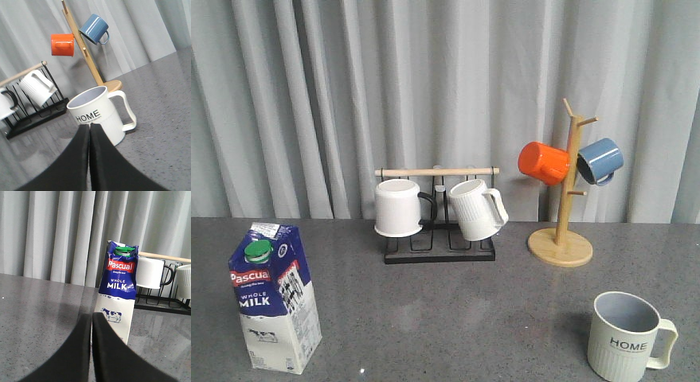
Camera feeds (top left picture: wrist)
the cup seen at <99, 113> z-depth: 33.5 cm.
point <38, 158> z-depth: 43.9 cm.
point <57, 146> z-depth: 45.6 cm.
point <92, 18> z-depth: 60.2 cm.
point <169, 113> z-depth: 37.8 cm.
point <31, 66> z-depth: 77.4 cm.
